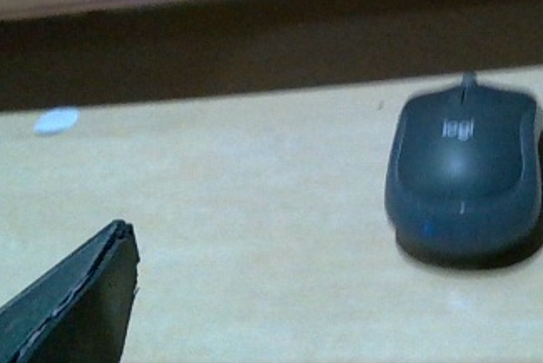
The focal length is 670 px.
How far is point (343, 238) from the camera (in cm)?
26.0
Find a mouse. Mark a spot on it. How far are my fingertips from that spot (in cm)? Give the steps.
Where the fingertips would meet: pixel (400, 247), depth ≈ 10.0 cm
Mouse: pixel (465, 191), depth ≈ 22.7 cm
Forward = object depth - fingertip depth = 22.7 - 10.0 = 12.7 cm
Right of the fingertips ≈ 3.2 cm
Down from the fingertips ≈ 0.9 cm
Total distance = sqrt(forward^2 + right^2 + down^2) = sqrt(12.7^2 + 3.2^2 + 0.9^2) = 13.1 cm
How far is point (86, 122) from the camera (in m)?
0.36
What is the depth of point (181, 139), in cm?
33.1
